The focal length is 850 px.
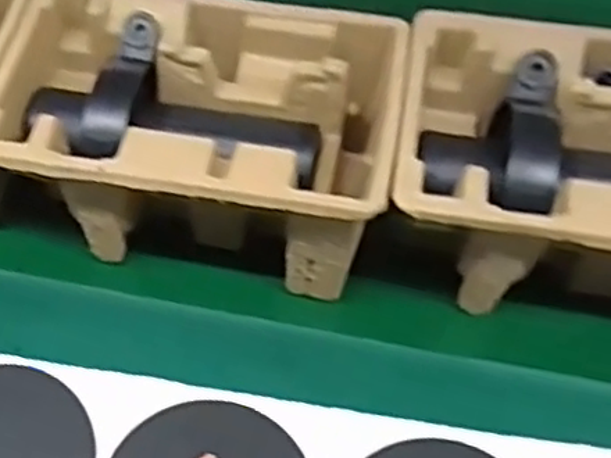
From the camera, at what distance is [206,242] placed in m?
0.546

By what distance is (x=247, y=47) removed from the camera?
0.529 m

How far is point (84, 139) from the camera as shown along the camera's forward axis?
47.5 cm

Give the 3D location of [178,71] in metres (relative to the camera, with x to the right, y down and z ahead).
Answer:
(-0.078, -0.091, 0.508)

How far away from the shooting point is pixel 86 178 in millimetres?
447

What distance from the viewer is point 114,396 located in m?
0.388

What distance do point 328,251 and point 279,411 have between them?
4.80 inches

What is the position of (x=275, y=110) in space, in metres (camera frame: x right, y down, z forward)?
(-0.021, -0.068, 0.517)

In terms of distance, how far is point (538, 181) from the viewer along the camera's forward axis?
0.472m

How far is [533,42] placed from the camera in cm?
51.5

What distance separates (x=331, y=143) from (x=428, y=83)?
6.6cm

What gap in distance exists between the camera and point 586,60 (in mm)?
521

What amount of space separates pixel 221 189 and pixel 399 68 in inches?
4.97

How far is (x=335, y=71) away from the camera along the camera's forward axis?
0.501 m

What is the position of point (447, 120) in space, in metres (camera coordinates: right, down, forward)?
(0.080, -0.062, 0.539)
